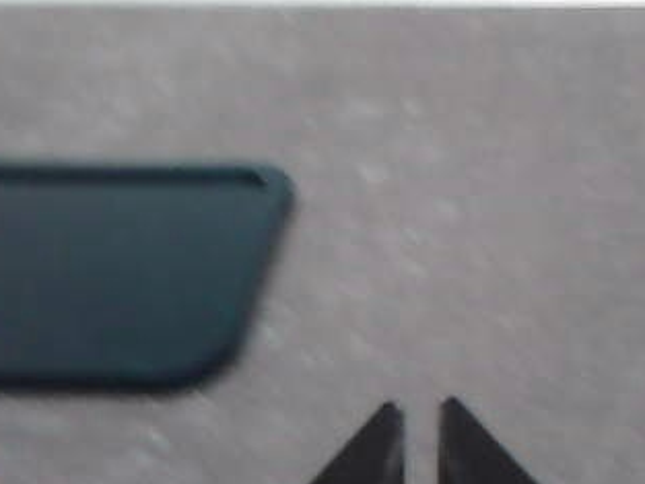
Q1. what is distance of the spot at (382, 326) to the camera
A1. 0.365 metres

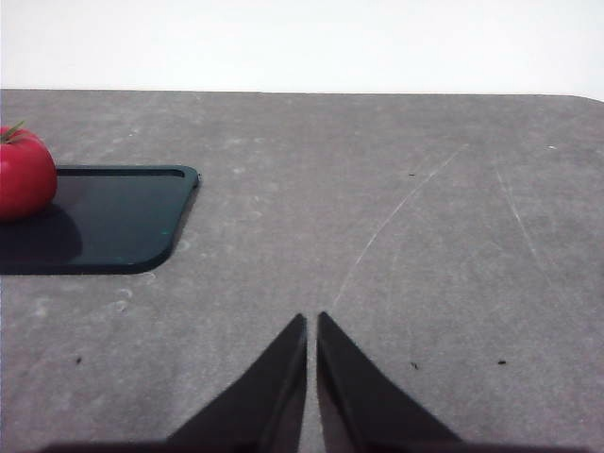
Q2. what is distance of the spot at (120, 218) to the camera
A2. 0.367 metres

